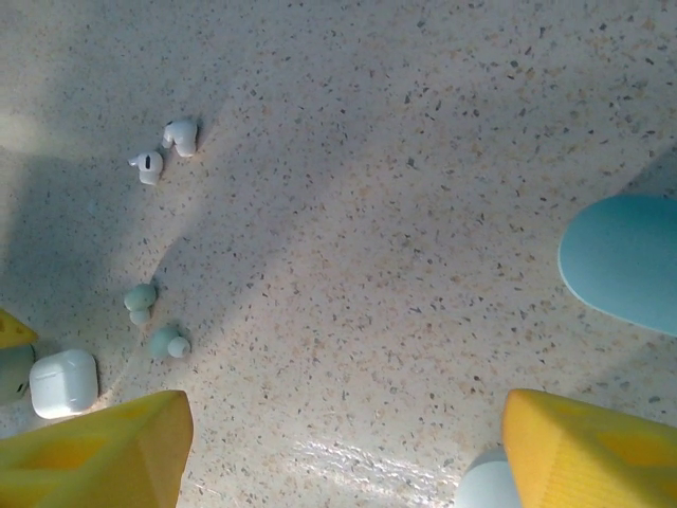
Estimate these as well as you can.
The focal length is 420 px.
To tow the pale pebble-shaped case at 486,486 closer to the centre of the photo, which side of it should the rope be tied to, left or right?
left
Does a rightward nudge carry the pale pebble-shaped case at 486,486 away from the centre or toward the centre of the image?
away from the centre
